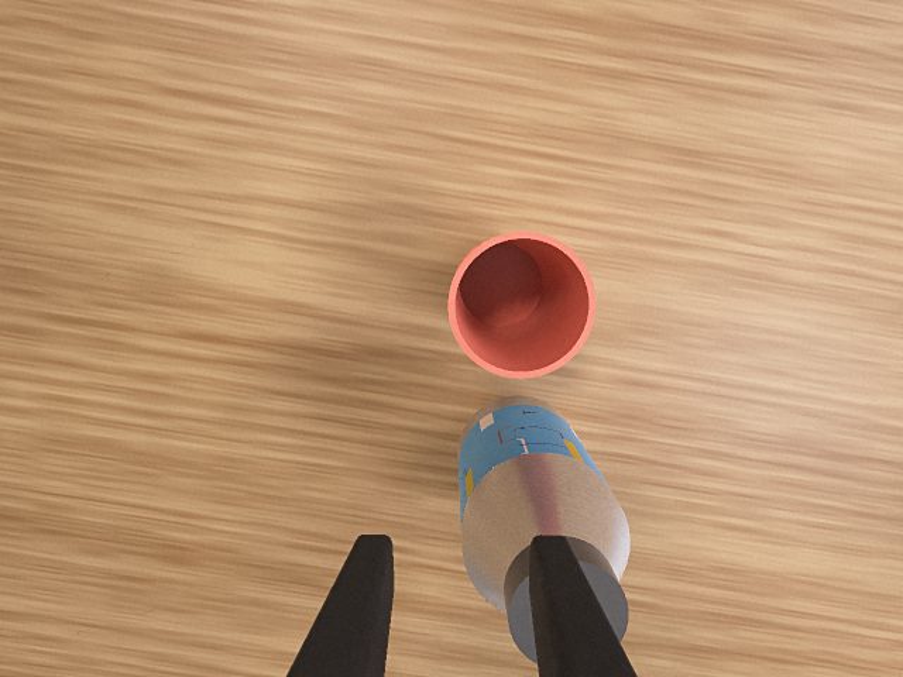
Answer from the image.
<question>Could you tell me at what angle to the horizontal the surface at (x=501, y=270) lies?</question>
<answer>0°</answer>
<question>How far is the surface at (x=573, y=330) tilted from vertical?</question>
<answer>2°</answer>
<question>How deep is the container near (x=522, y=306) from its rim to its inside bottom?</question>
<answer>7 centimeters</answer>
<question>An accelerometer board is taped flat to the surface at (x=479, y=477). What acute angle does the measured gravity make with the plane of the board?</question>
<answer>0°</answer>
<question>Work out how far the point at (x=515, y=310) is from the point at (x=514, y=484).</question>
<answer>9 centimeters</answer>
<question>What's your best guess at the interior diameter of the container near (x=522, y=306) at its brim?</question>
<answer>4 centimeters</answer>
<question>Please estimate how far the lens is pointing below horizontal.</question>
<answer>81°</answer>
